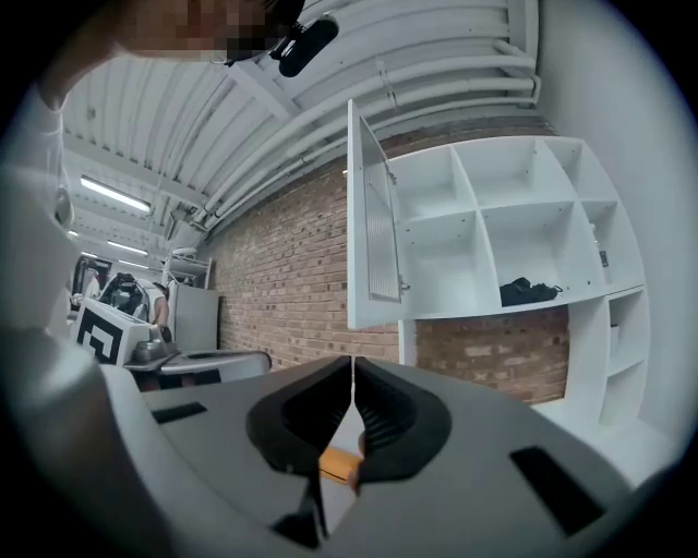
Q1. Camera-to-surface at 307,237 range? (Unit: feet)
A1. Somewhere near 3.9 ft.

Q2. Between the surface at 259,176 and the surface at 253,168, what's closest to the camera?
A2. The nearer one is the surface at 259,176.

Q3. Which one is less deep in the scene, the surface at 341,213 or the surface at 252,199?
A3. It looks like the surface at 341,213 is nearer.

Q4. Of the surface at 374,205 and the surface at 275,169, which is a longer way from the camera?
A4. The surface at 275,169 is more distant.

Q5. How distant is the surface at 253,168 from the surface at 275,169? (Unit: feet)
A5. Approximately 1.8 ft.

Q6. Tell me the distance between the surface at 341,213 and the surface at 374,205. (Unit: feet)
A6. About 2.5 ft apart.

